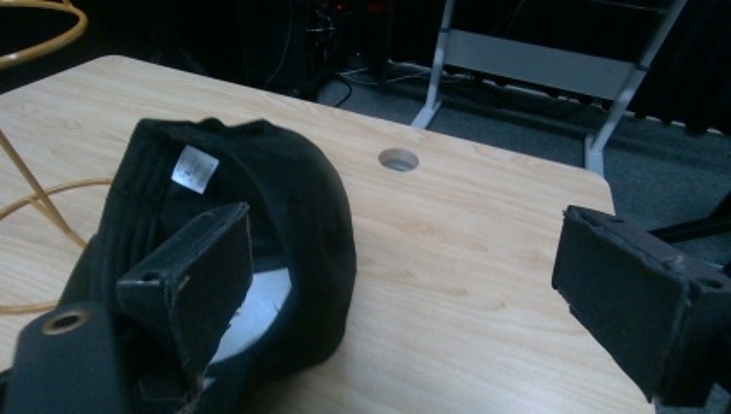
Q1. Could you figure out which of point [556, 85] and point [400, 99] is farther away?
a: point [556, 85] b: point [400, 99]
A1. b

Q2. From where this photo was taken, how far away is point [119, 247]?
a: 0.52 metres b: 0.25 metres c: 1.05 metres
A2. b

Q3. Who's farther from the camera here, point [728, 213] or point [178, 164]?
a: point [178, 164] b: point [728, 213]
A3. b

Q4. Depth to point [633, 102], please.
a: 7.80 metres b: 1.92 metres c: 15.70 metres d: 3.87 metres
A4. b

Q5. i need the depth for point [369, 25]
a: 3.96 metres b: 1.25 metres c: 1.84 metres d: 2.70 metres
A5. c

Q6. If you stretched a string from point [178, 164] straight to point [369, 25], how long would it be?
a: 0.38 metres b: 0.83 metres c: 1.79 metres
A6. c

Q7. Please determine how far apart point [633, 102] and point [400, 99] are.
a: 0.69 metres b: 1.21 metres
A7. b

